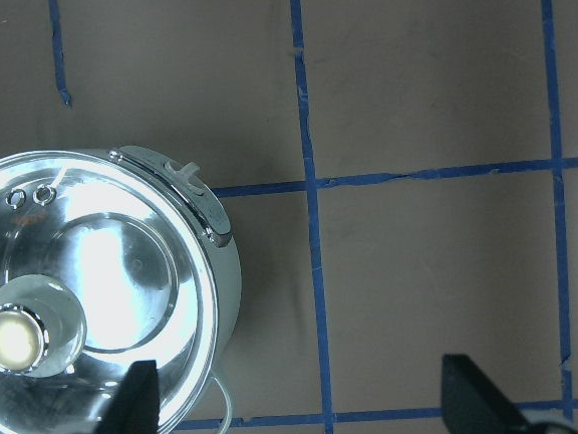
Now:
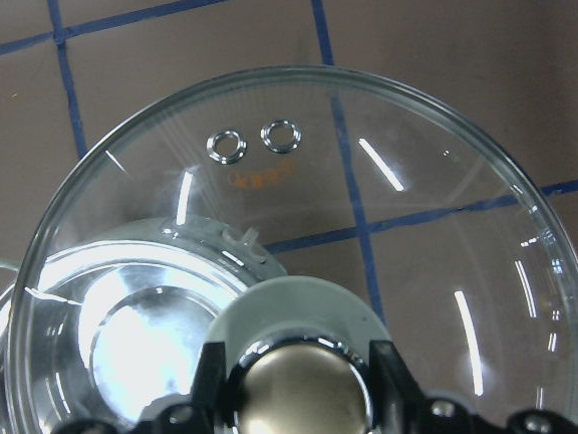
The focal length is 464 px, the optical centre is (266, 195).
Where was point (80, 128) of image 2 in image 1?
[61, 58]
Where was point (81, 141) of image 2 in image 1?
[61, 70]
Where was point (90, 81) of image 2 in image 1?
[75, 17]
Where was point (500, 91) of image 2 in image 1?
[453, 71]
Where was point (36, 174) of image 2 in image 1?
[16, 97]
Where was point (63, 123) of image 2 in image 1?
[46, 52]
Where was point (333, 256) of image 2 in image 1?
[280, 206]
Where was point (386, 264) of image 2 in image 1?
[328, 219]
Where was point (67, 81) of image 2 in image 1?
[54, 14]
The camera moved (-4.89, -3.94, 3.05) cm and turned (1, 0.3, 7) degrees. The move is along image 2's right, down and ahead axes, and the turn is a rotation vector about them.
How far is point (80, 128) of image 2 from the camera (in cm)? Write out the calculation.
Same point in image 1: (61, 58)
Lens distortion: small
Without the rotation = (61, 58) rotated by (-1, -0.3, -7) degrees = (44, 92)
Disparity in x = 44 − 80 = -36 px
Pixels from centre = 44 − 266 = -222 px
Depth = (focal length × move right − pixels from centre × move ahead) / disparity = (464 × (-4.89) − (-222) × 3.05) / (-36) = (-2268.96 − (-677.1)) / (-36) = -1591.86 / (-36) = 44.2 cm
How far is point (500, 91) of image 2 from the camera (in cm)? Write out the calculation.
Same point in image 1: (453, 71)
Lens distortion: small
Without the rotation = (453, 71) rotated by (-1, -0.3, -7) degrees = (433, 58)
Disparity in x = 433 − 500 = -67 px
Pixels from centre = 433 − 266 = 167 px
Depth = (focal length × move right − pixels from centre × move ahead) / disparity = (464 × (-4.89) − 167 × 3.05) / (-67) = (-2268.96 − 509.35) / (-67) = -2778.31 / (-67) = 41.5 cm
